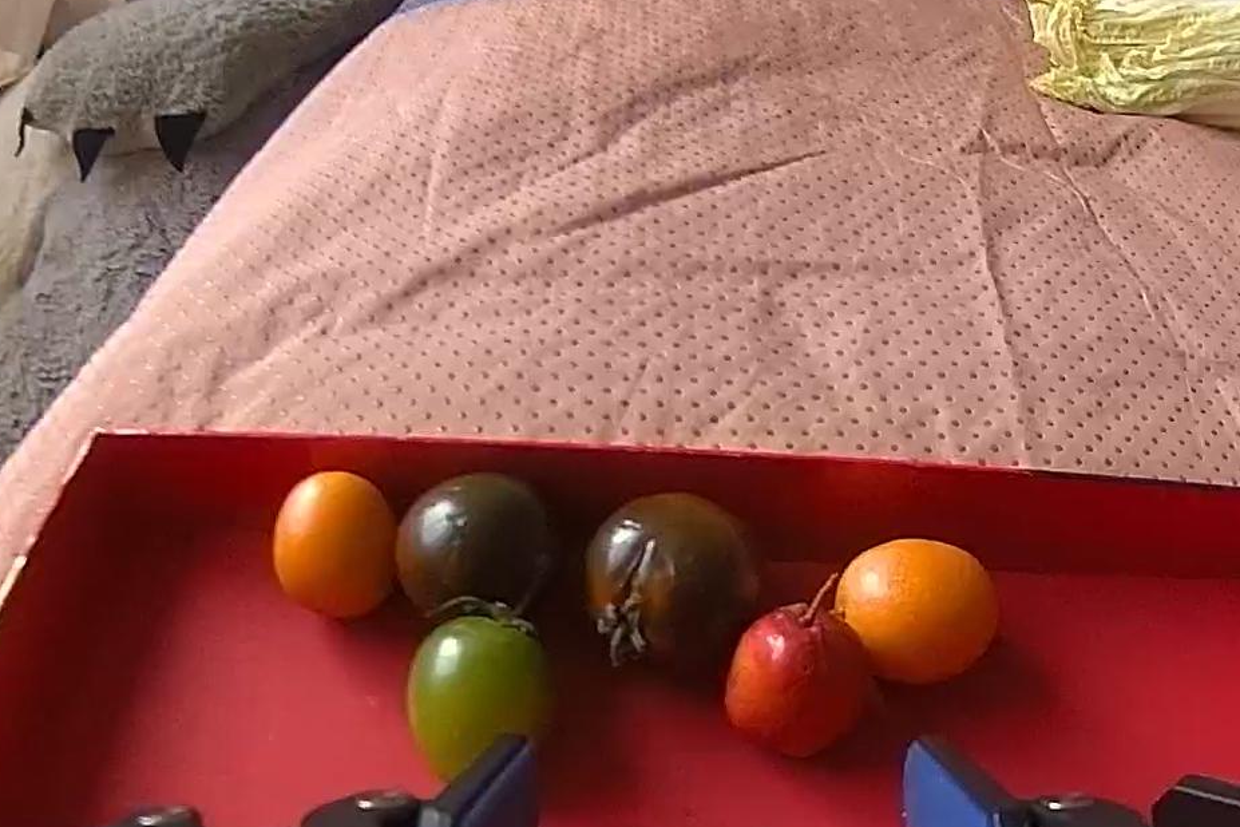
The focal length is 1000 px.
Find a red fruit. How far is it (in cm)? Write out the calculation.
Location: (796, 683)
Edges: (728, 721), (861, 644)
Size in pixels = √((861 − 728)² + (721 − 644)²) = 154 px
Physical size ≈ 3.1 cm
Distance from the camera = focal length × physical size ÷ size in pixels = 1000 × 3.1 ÷ 154 = 20.1 cm
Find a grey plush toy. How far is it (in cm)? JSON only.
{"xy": [40, 201], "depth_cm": 62.2}
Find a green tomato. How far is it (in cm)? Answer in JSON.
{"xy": [478, 679], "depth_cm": 18.7}
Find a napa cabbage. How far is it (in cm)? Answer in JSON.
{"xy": [1217, 54], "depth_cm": 39.2}
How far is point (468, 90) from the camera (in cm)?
37.3
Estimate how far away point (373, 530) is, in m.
0.21
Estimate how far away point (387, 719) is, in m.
0.21
